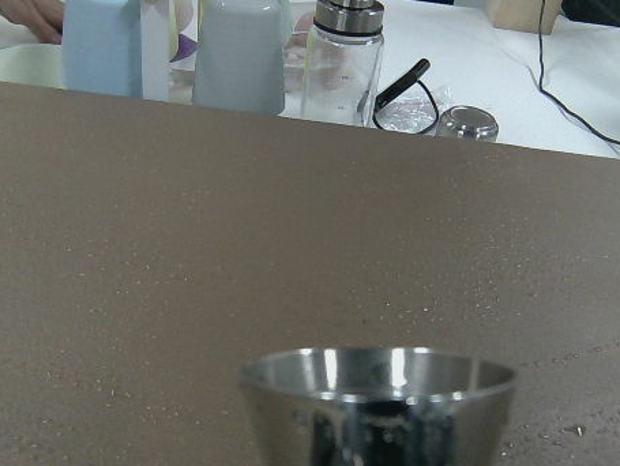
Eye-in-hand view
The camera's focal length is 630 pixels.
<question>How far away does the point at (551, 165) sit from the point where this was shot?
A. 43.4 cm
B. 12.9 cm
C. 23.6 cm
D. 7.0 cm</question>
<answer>A</answer>
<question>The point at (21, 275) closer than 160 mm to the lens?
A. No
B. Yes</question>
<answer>A</answer>
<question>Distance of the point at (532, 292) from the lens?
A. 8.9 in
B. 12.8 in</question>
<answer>B</answer>
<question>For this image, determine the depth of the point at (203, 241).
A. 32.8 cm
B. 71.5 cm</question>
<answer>A</answer>
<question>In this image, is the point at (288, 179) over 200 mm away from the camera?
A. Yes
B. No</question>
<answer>A</answer>
